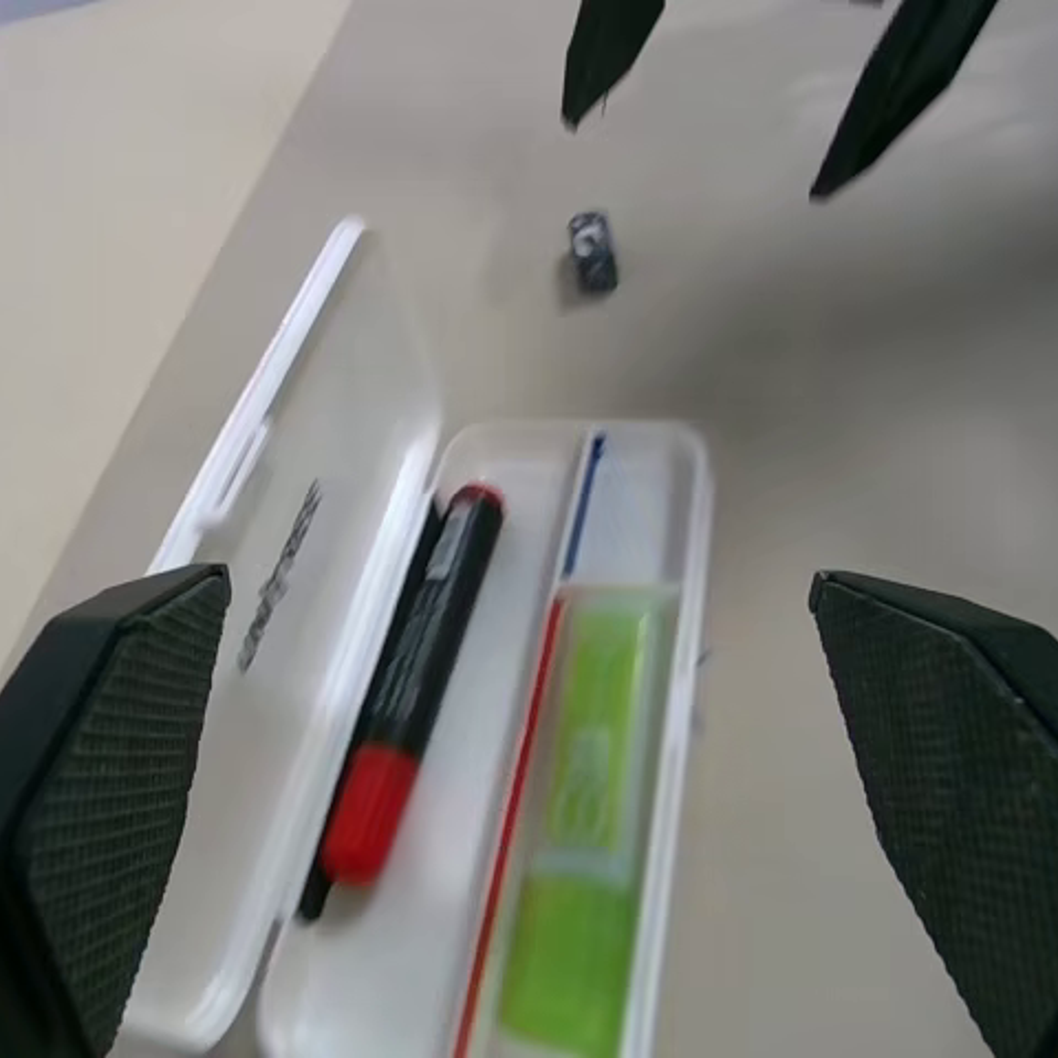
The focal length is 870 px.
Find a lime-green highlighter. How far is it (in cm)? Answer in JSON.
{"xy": [563, 997], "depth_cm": 18.0}
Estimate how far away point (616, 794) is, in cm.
20.3
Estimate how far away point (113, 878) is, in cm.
6.9
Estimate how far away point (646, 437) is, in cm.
27.7
